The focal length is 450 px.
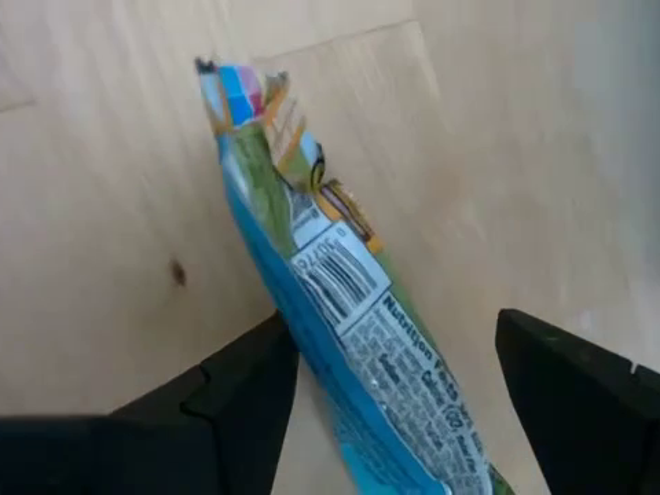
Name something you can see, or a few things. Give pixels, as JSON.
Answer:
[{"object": "blue granola bar", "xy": [341, 330]}]

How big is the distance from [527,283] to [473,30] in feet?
0.237

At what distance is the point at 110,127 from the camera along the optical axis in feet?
0.324

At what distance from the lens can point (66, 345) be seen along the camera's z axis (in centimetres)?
9.8

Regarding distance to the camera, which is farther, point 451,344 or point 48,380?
point 451,344

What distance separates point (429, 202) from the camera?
0.386 ft

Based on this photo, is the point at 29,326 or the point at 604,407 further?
the point at 29,326

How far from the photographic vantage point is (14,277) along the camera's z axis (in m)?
0.096

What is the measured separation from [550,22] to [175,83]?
10.5 cm

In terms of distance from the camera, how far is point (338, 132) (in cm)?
11.1

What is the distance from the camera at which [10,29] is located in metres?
0.094

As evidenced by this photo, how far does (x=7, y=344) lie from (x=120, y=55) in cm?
6.5

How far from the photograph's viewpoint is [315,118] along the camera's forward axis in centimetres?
10.9

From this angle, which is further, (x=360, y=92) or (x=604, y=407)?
(x=360, y=92)

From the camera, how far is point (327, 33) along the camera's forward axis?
11.0cm

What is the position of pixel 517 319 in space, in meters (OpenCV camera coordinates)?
(0.040, 0.015, 0.092)

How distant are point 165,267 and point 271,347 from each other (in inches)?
1.40

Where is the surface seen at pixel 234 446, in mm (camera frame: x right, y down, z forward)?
(-14, 29, 65)
